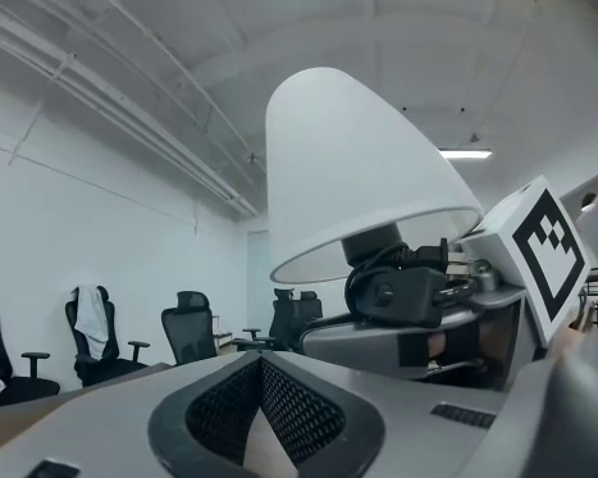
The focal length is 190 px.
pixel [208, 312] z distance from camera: 4.7 ft
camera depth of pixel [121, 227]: 4.9 ft
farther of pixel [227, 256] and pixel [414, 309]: Pixel [227, 256]
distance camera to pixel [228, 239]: 11.9 ft
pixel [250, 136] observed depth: 10.2 ft
